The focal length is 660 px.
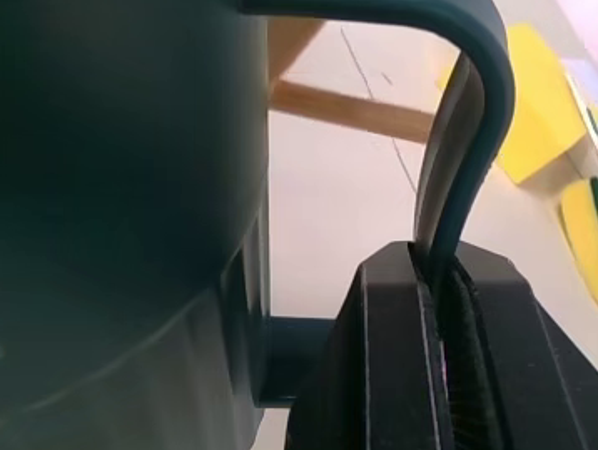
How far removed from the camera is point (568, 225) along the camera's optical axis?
405mm

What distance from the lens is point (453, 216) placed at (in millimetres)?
77

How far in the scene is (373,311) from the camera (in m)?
0.071

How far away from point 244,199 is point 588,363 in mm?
43

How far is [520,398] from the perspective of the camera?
61 mm

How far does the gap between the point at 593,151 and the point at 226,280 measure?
0.379 m

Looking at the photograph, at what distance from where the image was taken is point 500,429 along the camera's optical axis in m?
0.059

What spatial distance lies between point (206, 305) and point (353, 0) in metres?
0.040

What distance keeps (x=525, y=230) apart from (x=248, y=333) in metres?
0.350

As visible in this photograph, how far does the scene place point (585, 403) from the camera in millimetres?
61

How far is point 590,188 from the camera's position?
15.73 inches

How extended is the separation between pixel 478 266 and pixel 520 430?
2.5 cm

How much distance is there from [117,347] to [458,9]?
0.051m

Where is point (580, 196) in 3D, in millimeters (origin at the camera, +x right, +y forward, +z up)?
(177, 401, 18)

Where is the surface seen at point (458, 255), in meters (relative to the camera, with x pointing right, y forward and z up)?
(0.020, 0.083, -0.004)

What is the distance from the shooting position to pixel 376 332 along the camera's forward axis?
0.225 ft

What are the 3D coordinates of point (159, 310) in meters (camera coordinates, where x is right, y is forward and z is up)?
(-0.015, 0.076, -0.010)

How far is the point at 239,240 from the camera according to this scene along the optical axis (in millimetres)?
82
